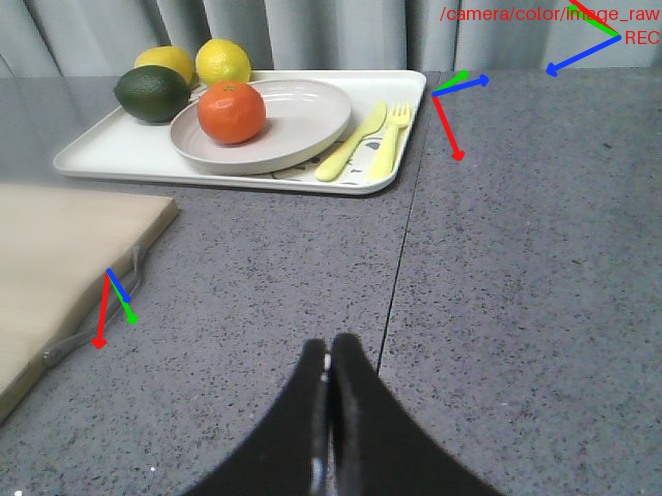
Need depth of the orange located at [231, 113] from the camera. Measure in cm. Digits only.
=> 52.3
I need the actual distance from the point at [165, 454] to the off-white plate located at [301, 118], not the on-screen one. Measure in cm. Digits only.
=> 39.9
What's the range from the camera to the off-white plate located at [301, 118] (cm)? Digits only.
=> 58.6
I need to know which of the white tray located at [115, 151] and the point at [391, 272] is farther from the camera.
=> white tray located at [115, 151]
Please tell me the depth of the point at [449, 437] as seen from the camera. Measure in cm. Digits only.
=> 27.5
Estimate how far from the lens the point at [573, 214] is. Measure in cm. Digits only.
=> 41.1
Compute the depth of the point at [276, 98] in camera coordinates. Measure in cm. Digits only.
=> 63.7
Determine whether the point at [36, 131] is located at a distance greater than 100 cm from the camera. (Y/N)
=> N.
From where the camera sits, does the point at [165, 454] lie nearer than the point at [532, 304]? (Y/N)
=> Y.
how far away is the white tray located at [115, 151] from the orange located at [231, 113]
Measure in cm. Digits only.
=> 15.7
